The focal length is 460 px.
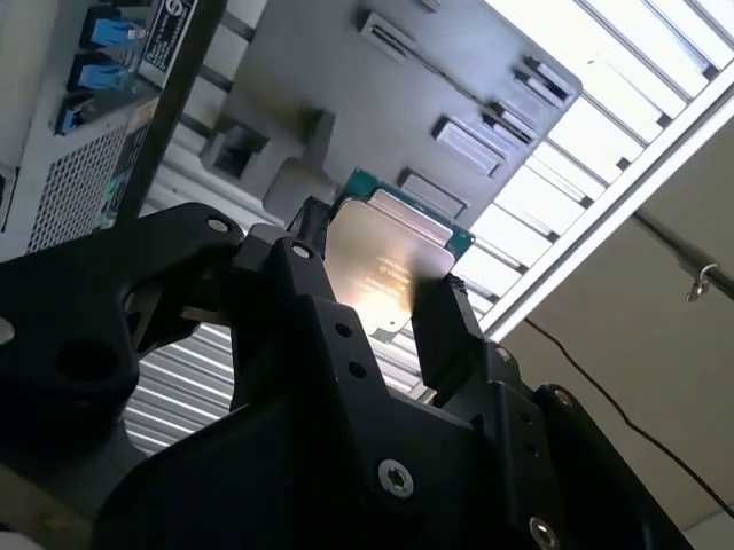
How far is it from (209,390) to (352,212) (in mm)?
428

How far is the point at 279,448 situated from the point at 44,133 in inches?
7.53

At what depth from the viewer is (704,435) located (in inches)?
67.83

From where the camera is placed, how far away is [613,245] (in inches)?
50.25

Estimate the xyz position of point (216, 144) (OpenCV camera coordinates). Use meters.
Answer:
(-0.104, -0.089, 0.312)

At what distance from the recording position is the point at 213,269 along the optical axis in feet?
0.32

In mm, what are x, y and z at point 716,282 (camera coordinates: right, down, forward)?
(394, 9, 506)

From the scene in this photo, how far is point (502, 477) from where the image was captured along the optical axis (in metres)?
0.07

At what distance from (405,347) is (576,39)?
306mm

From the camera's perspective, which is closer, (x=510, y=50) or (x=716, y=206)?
(x=510, y=50)

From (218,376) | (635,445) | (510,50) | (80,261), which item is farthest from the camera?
(635,445)

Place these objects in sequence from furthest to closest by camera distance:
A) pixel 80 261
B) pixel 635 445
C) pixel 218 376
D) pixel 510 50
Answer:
1. pixel 635 445
2. pixel 218 376
3. pixel 510 50
4. pixel 80 261

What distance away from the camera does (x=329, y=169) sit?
0.36 meters

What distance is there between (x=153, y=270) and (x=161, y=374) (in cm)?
45.4

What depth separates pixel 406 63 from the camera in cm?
31.9

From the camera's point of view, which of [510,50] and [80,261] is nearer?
[80,261]

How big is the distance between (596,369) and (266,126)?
152.5 cm

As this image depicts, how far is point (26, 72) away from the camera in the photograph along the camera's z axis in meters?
0.17

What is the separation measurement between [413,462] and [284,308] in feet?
0.13

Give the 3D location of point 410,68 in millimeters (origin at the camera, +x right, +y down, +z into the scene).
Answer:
(31, -146, 320)

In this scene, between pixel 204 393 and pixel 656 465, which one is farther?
pixel 656 465

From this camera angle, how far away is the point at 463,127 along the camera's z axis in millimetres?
342

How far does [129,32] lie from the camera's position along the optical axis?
0.20 metres
